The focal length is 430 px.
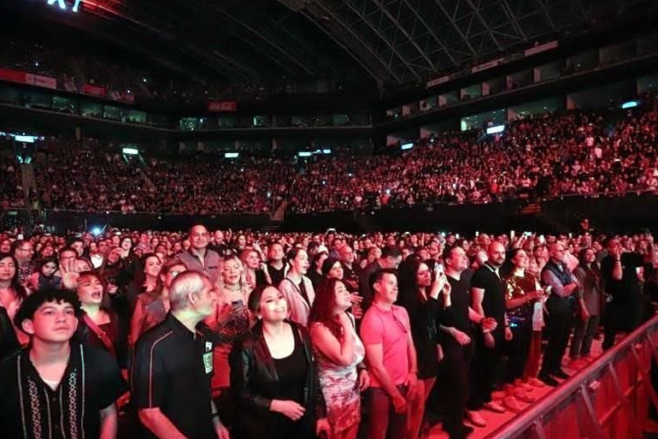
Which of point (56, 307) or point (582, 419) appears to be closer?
point (56, 307)

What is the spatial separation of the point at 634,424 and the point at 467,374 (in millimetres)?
1663

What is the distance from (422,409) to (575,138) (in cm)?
2042

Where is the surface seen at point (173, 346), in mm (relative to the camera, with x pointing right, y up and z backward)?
(-799, -647, -2154)

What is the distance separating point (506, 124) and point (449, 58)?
22.6 ft

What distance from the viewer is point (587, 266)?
21.9 ft

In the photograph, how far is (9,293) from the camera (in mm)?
3979

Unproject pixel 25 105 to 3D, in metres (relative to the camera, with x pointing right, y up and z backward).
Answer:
(-22.24, 8.29, -31.06)

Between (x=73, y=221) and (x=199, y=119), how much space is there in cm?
2067

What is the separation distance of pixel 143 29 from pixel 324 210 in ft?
71.1

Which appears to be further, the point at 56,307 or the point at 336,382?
the point at 336,382

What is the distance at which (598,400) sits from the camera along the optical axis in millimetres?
2882

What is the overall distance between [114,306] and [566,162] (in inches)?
736

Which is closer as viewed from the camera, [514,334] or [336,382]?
[336,382]

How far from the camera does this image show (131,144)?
128 feet

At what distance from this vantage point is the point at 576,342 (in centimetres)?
668

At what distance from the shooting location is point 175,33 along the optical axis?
3244cm

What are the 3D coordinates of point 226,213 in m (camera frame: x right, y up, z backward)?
(-7.05, 0.39, -29.11)

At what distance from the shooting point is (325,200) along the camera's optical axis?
2763 centimetres

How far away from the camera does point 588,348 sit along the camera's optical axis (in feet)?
23.0

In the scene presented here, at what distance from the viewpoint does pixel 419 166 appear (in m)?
27.6

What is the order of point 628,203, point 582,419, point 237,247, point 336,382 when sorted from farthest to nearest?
point 628,203
point 237,247
point 336,382
point 582,419

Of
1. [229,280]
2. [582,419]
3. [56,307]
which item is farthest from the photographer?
[229,280]
